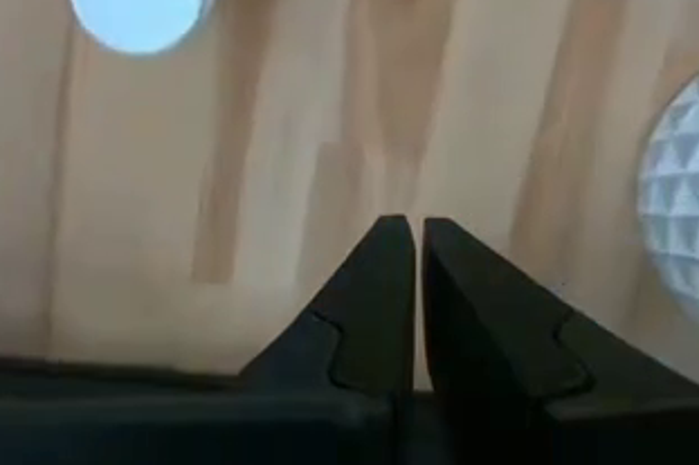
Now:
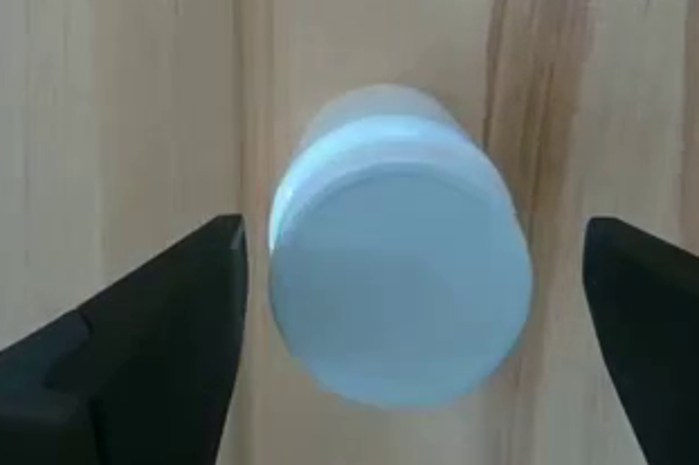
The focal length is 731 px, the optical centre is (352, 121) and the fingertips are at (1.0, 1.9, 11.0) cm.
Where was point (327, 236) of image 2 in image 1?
out of view
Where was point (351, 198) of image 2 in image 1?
out of view
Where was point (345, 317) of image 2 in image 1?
[103, 4]
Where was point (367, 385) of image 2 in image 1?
[113, 42]
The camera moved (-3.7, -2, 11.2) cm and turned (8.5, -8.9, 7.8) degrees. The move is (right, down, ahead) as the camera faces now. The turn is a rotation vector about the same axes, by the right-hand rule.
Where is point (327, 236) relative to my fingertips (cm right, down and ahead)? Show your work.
Match in image 1: out of view, so can't triangulate
Estimated depth ≈ 9.7 cm
Right of the camera = (x − centre x) × depth / focal length = (327 − 352) × 9.7 / 731 = -0.3 cm
Down from the camera = (y − centre y) × depth / focal length = (236 − 121) × 9.7 / 731 = 1.5 cm
From the fingertips = (right, down, depth) − fingertips = (-0.3, 1.5, 9.7) − (1.0, 1.9, 11.0) = (-1.3, -0.4, -1.3) cm
Would the fingertips close on that exact spot? yes
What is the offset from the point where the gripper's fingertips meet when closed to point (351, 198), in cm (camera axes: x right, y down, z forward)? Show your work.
Match in image 1: out of view, so can't triangulate
Estimated depth ≈ 9.7 cm
Right of the camera = (x − centre x) × depth / focal length = (351 − 352) × 9.7 / 731 = 0.0 cm
Down from the camera = (y − centre y) × depth / focal length = (198 − 121) × 9.7 / 731 = 1.0 cm
From the fingertips = (right, down, depth) − fingertips = (0.0, 1.0, 9.7) − (1.0, 1.9, 11.0) = (-1.0, -0.9, -1.3) cm
Would the fingertips close on that exact spot? maybe
